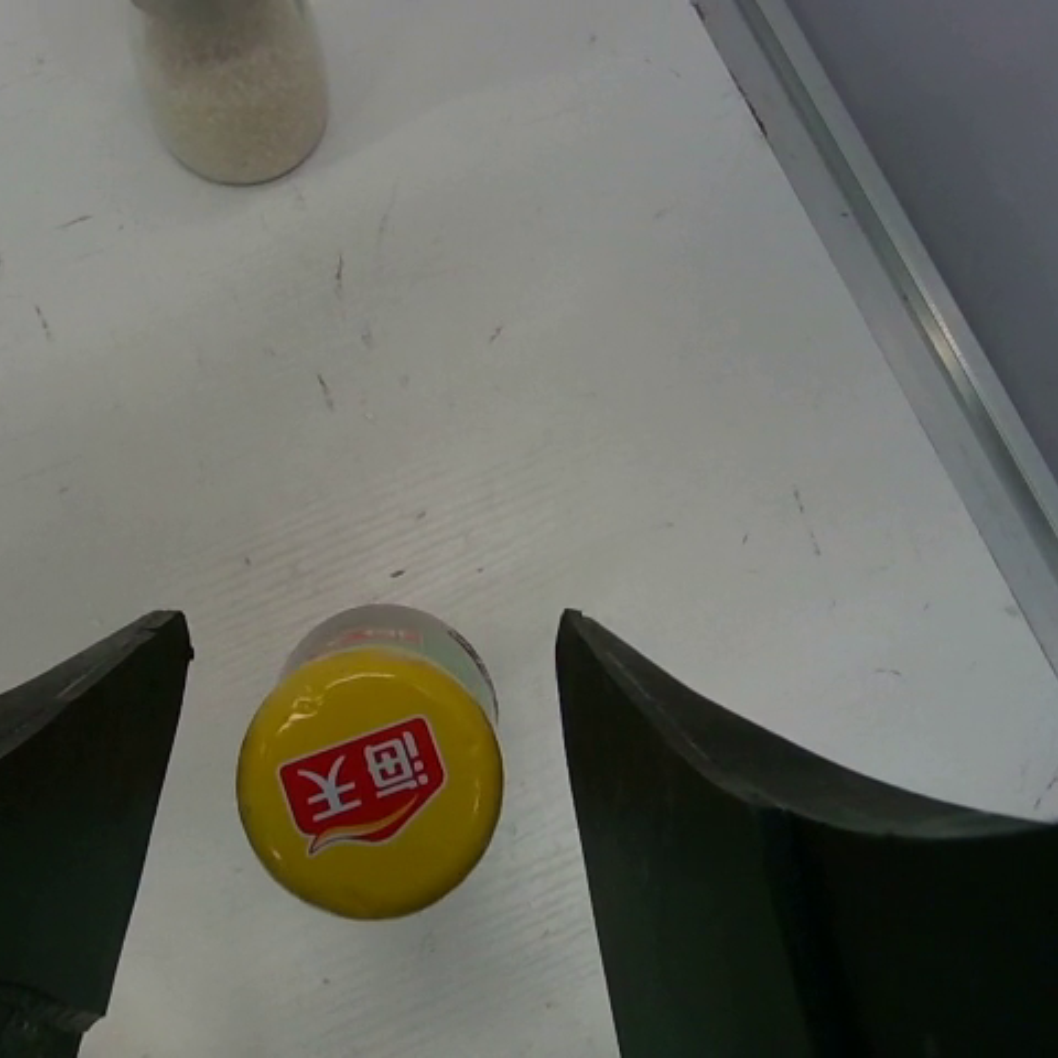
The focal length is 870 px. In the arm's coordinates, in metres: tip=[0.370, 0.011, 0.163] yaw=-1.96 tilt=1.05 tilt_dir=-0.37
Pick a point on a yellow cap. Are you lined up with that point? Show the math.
Yellow cap: at (369, 781)
Spot straight below the gripper: (369, 638)
Error right in the image ≈ 0.003 m
Error up in the image ≈ -0.019 m
Image right, in the arm's axes = (cos(yaw), sin(yaw)) = (cos(-1.96), sin(-1.96)) = (-0.379, -0.925)
Image up, in the arm's axes = (-sin(yaw), cos(yaw)) = (0.925, -0.379)
Move = error right × image right + error up × image up = 0.003 × (-0.379, -0.925) + (-0.019) × (0.925, -0.379) = (-0.019, 0.004) m
New position = tip + move = (0.370, 0.011) + (-0.019, 0.004) = (0.351, 0.015) m
Length of the move = √((-0.019)² + 0.004²) = 0.019 m
Lined up (within 0.02 m)? 0.019 < 0.02, so yes
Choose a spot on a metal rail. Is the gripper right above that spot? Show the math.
Metal rail: at (902, 309)
Spot straight below the gripper: (369, 638)
Error right in the image ≈ 0.185 m
Error up in the image ≈ 0.130 m
Image right, in the arm's axes = (cos(yaw), sin(yaw)) = (cos(-1.96), sin(-1.96)) = (-0.379, -0.925)
Image up, in the arm's axes = (-sin(yaw), cos(yaw)) = (0.925, -0.379)
Move = error right × image right + error up × image up = 0.185 × (-0.379, -0.925) + 0.130 × (0.925, -0.379) = (0.050, -0.220) m
New position = tip + move = (0.370, 0.011) + (0.050, -0.220) = (0.420, -0.209) m
Length of the move = √(0.050² + (-0.220)²) = 0.226 m
Lined up (within 0.02 m)? 0.226 ≥ 0.02, so no
